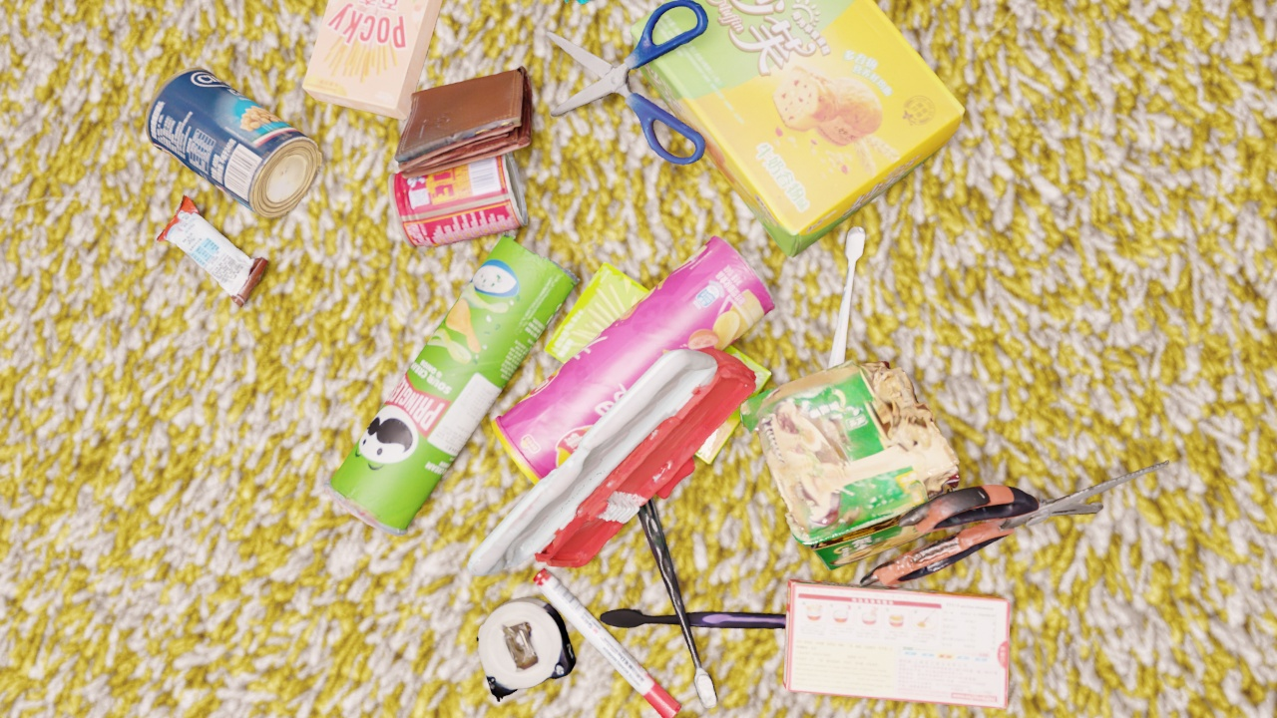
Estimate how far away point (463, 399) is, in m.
0.657
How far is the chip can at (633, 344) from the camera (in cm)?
65.5
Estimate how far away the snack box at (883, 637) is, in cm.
65.9
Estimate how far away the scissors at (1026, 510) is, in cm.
60.8
